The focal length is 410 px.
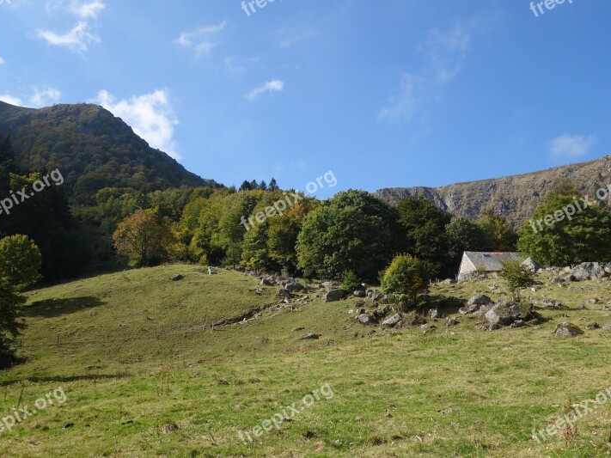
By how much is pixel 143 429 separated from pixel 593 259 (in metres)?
61.1

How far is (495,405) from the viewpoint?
15.6m

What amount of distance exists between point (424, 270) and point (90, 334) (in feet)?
108

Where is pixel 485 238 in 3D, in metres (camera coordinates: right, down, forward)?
(34.37, 1.84, 78.17)

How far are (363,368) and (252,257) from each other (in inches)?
2150

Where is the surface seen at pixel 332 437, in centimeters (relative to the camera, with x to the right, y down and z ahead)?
(90, 681, 1336)

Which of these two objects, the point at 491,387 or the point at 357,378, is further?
the point at 357,378

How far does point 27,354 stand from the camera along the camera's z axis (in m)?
34.7

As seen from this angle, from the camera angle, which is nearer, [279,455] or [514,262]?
[279,455]

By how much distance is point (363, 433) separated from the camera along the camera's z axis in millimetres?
13487

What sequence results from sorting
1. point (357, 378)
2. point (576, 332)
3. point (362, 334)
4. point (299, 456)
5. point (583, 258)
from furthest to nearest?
point (583, 258) → point (362, 334) → point (576, 332) → point (357, 378) → point (299, 456)

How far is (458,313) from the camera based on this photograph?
35.8m

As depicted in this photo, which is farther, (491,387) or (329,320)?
(329,320)

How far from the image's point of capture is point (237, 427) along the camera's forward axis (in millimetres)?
14967

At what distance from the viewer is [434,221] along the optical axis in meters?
68.1

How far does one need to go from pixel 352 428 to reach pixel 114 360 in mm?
25598

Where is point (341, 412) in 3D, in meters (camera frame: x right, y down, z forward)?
(1.42, 7.17, 16.05)

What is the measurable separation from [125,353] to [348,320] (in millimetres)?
19929

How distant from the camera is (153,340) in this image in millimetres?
38415

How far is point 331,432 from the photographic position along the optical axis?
13872mm

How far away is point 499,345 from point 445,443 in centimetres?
1621

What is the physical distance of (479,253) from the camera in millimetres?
63056

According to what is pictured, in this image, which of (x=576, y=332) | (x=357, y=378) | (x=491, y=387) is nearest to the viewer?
(x=491, y=387)
